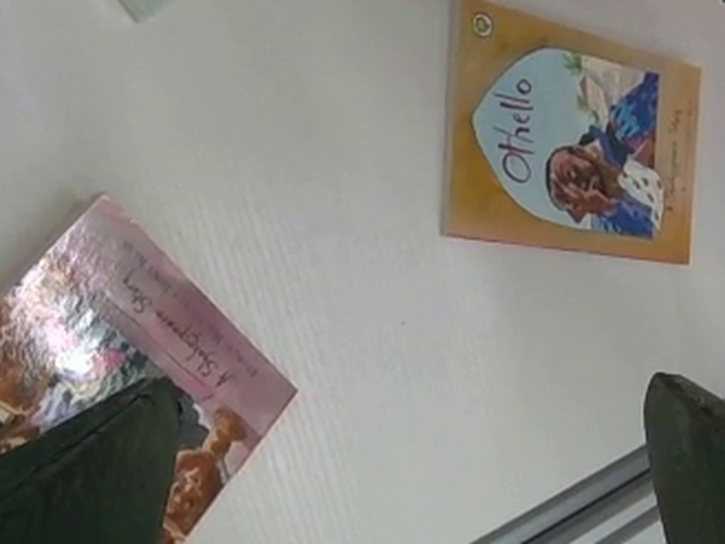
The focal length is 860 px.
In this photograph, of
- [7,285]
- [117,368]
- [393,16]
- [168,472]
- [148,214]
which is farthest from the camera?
[393,16]

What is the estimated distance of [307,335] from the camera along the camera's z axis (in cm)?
41.0

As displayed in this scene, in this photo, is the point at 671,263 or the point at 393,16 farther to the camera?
the point at 671,263

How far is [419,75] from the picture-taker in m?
0.449

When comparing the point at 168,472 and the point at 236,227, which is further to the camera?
the point at 236,227

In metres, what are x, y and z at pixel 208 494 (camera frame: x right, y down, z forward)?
(-0.067, 0.097, 0.377)

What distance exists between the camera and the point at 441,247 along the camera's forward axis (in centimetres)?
45.3

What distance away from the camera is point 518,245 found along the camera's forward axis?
47.9cm

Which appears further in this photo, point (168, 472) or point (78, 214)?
point (78, 214)

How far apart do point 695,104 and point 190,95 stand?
346 mm

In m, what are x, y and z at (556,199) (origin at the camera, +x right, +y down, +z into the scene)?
(0.112, -0.042, 0.494)

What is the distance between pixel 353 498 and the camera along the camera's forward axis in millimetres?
421

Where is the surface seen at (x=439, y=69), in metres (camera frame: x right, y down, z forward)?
(0.041, -0.107, 0.455)

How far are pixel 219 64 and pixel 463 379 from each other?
20.3 centimetres

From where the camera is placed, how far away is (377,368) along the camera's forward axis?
1.413ft

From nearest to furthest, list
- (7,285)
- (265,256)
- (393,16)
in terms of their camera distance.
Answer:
(7,285)
(265,256)
(393,16)

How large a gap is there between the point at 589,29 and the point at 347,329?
0.804 ft

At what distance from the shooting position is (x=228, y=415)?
382mm

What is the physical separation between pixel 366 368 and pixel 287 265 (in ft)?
0.218

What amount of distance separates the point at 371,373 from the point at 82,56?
0.642 feet

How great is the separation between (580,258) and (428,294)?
0.113m

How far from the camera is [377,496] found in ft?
1.407

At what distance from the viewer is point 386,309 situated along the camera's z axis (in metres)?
0.434
